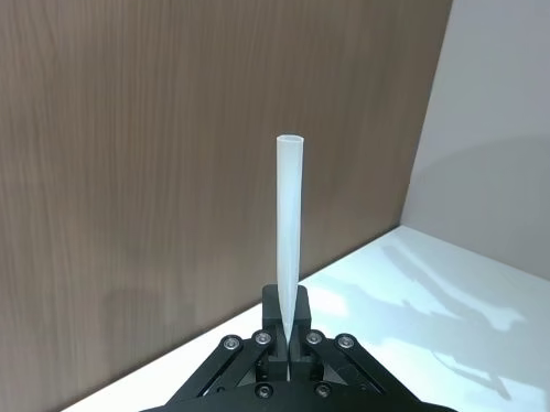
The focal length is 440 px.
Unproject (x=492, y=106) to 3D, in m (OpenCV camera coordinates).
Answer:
(0.358, -0.165, 0.717)

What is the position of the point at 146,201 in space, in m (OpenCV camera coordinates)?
(-0.112, -0.004, 0.374)

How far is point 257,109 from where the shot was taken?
0.442m

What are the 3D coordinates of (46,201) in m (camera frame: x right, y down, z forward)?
(-0.163, -0.004, 0.305)

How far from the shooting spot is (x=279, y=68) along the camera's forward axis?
1.464ft

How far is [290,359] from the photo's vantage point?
0.502 ft

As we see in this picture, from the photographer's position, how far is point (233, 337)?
15.6 cm

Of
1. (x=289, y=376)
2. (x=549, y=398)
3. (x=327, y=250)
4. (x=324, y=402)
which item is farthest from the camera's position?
(x=327, y=250)

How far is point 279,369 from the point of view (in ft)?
0.503

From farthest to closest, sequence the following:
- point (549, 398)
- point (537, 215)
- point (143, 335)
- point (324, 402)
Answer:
point (537, 215)
point (549, 398)
point (143, 335)
point (324, 402)

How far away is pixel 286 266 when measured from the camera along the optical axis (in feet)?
0.498

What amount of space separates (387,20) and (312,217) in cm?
28.3

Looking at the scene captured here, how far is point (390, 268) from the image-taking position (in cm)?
70.0

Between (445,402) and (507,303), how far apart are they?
274 mm

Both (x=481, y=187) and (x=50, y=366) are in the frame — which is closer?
(x=50, y=366)

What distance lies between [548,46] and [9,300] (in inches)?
29.73

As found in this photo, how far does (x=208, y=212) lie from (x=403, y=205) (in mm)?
529

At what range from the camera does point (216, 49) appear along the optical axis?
14.78 inches

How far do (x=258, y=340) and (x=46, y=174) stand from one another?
0.222 meters

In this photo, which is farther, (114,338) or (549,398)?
(549,398)

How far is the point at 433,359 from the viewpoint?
1.643ft

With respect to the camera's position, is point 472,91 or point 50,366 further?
point 472,91

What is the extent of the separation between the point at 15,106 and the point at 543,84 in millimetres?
709
